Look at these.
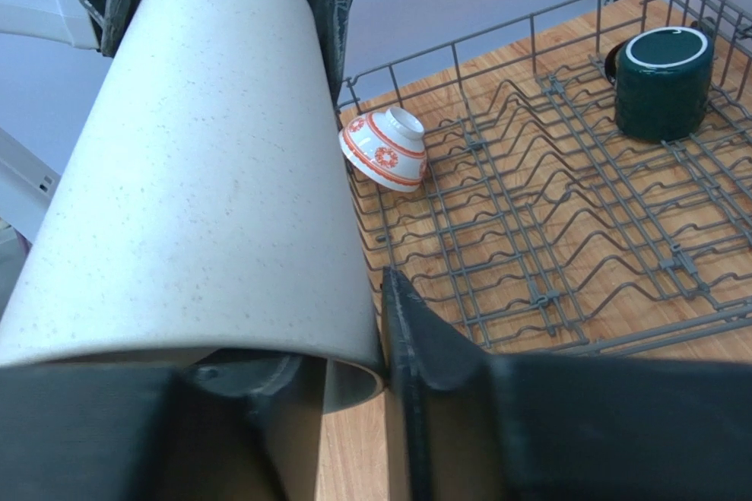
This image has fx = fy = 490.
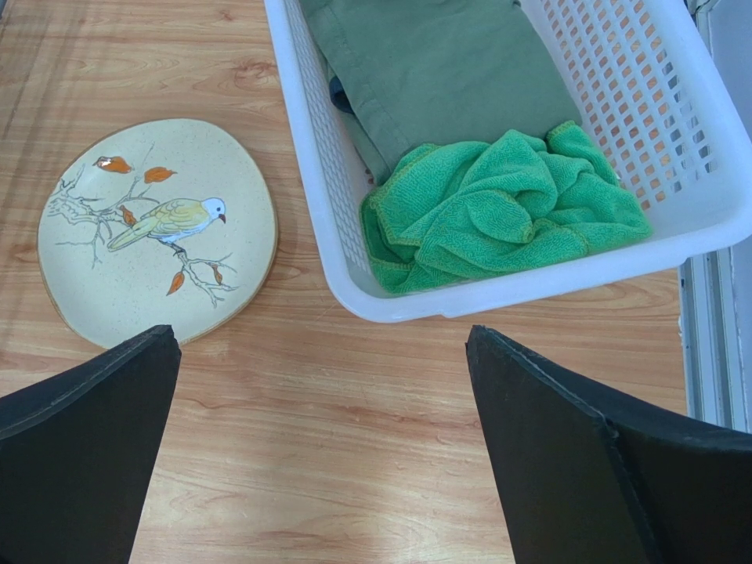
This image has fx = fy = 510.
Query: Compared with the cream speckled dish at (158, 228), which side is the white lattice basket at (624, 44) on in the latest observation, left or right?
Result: right
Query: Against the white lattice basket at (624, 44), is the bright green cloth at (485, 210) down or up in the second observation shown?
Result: down
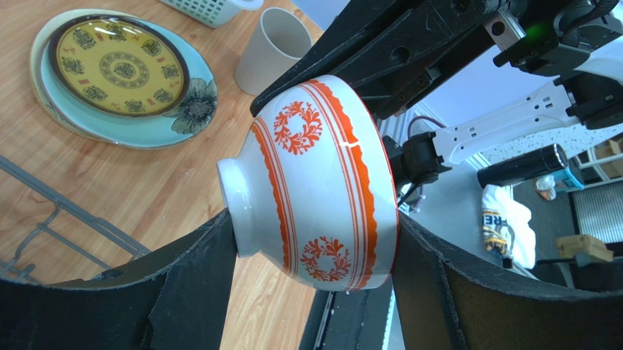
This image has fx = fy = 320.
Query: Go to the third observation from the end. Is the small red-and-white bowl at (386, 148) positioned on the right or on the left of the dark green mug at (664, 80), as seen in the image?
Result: left
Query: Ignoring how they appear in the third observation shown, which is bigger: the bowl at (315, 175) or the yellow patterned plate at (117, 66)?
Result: yellow patterned plate
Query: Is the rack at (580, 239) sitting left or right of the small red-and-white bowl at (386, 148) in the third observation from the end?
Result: right
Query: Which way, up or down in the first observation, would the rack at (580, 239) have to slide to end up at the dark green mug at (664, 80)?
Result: up
